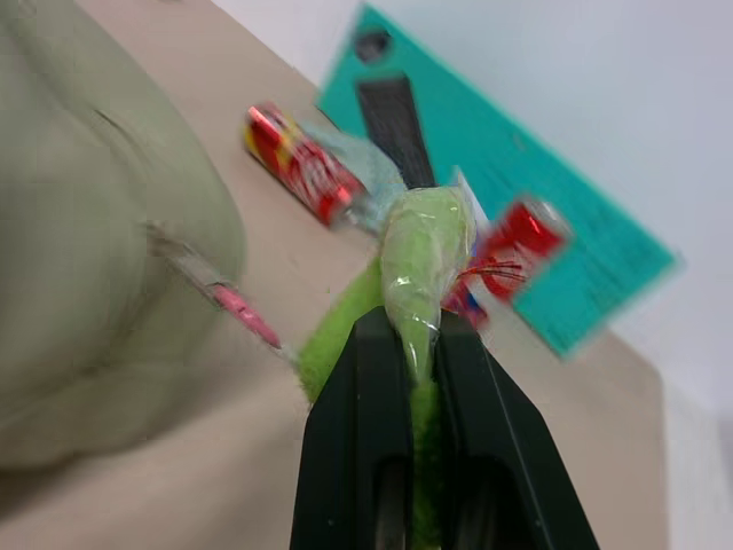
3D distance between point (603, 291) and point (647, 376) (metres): 0.19
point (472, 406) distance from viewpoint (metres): 0.06
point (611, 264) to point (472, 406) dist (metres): 0.45
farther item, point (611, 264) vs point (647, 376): point (647, 376)
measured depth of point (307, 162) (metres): 0.43
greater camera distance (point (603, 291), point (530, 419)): point (603, 291)
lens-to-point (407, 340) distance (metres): 0.08
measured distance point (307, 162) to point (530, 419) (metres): 0.40
